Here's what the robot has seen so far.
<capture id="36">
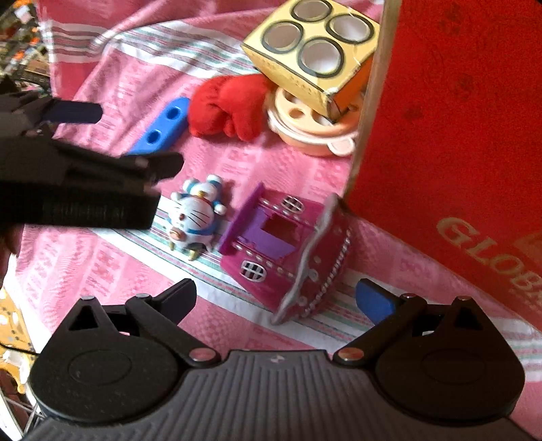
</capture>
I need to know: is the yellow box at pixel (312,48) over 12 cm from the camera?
yes
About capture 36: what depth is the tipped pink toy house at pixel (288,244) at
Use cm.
approx. 21.7 cm
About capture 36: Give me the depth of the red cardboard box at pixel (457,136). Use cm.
approx. 10.1 cm
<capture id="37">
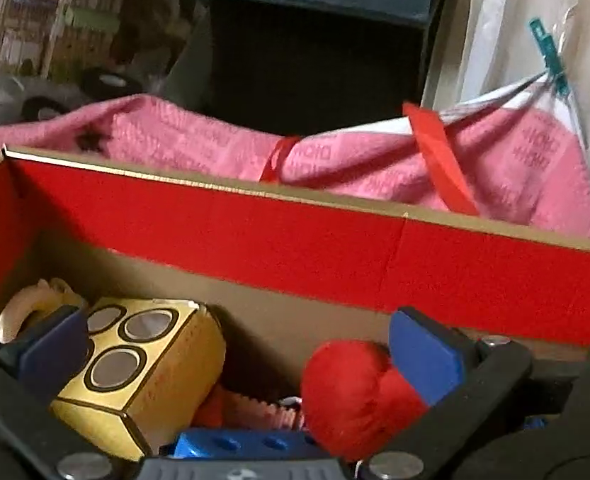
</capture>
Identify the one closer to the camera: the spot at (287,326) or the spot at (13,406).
the spot at (13,406)
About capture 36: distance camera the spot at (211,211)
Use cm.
approx. 25.2 cm
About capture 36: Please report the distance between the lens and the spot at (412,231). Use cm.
approx. 20.7 cm
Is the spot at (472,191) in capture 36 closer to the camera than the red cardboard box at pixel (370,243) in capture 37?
yes
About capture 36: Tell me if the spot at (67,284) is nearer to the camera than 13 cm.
no
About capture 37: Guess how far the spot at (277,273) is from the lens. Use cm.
approx. 33.2 cm
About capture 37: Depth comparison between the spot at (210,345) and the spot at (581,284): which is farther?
the spot at (210,345)
